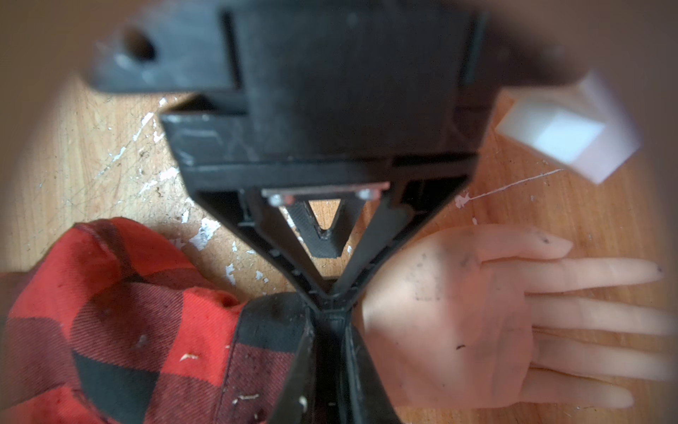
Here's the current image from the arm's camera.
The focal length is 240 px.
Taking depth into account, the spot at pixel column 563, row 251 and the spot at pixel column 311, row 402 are 200 millimetres apart.
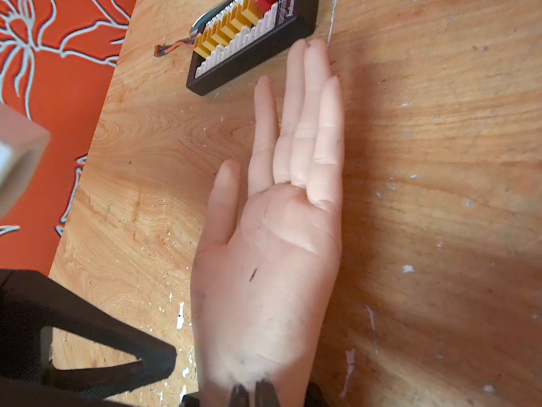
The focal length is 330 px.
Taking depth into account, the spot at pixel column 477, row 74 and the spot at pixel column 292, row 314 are 124 millimetres apart.
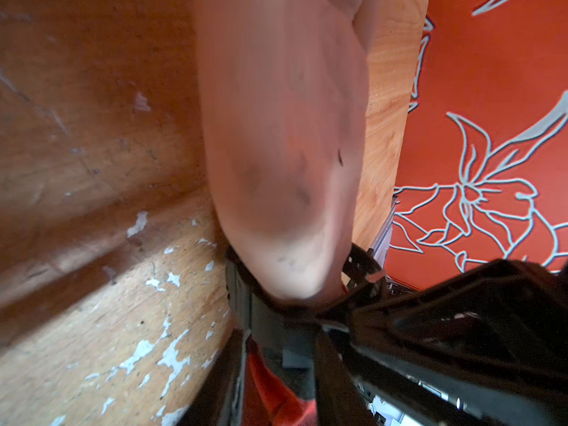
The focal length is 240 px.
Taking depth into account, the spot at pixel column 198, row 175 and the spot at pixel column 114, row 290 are 57 millimetres apart.
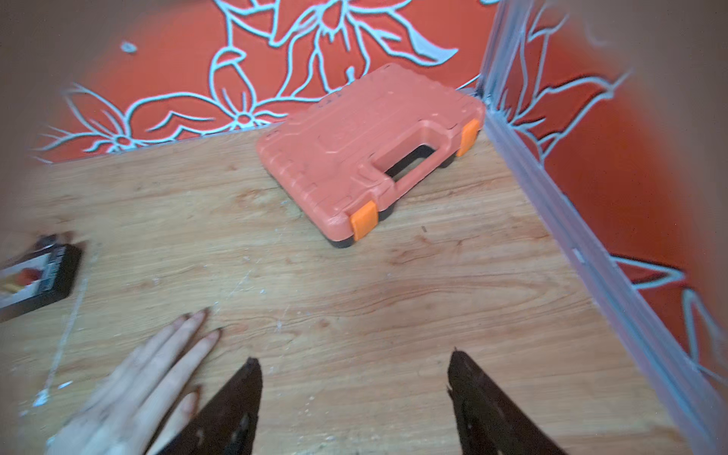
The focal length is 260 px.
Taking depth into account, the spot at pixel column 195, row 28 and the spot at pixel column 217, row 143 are 156 millimetres apart.
